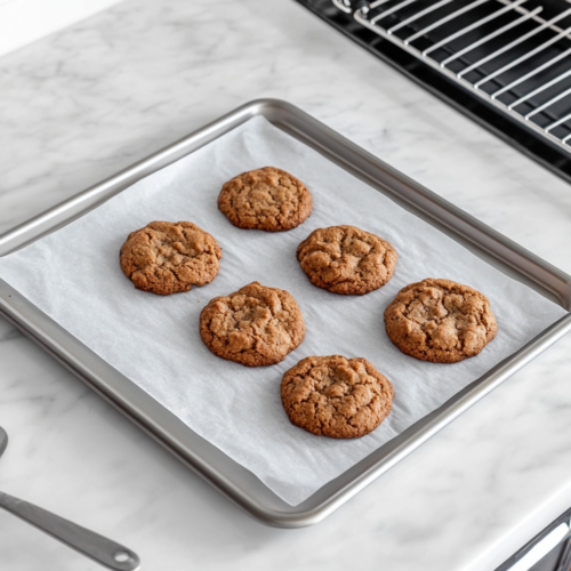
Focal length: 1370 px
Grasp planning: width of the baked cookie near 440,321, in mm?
80
